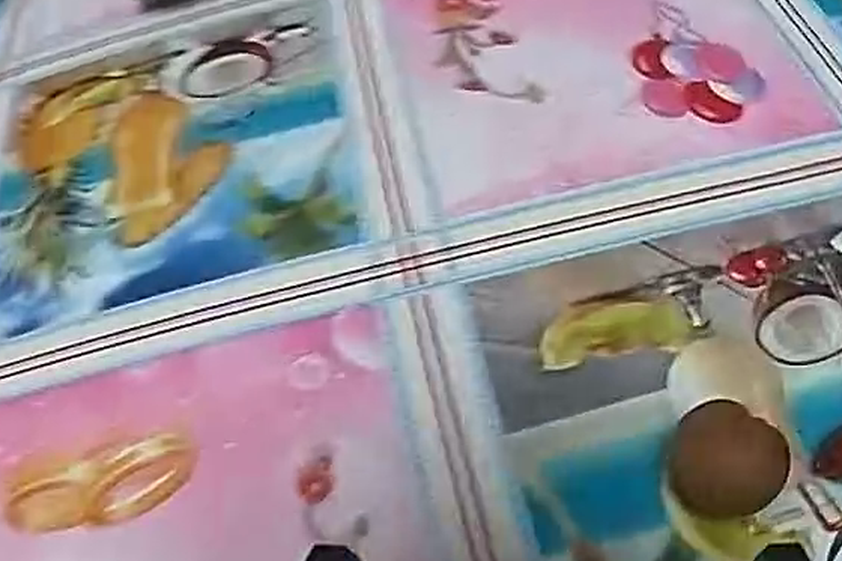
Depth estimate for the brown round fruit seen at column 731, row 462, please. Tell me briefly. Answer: Estimated at 19 cm.
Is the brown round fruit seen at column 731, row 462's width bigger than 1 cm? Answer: Yes.
